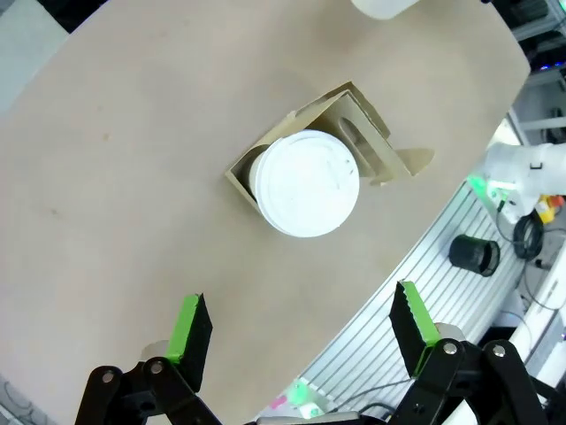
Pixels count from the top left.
> Is the seated cup at pixel (306,184) at less than 600 millimetres from the camera?
(A) No (B) Yes
B
> Is the point at (539,81) at less than 900 millimetres from the camera?
(A) No (B) Yes
A
> Is the point at (230,152) at less than 310 millimetres from the camera?
(A) No (B) Yes
A
> Is the point at (87,133) at less than 600 millimetres from the camera?
(A) Yes (B) No
A
> Is the point at (195,280) at less than 700 millimetres from the camera?
(A) Yes (B) No
A
> Is the point at (61,294) at less than 200 millimetres from the camera?
(A) No (B) Yes
A
> the depth at the point at (370,95)?
(A) 454 millimetres (B) 245 millimetres
A
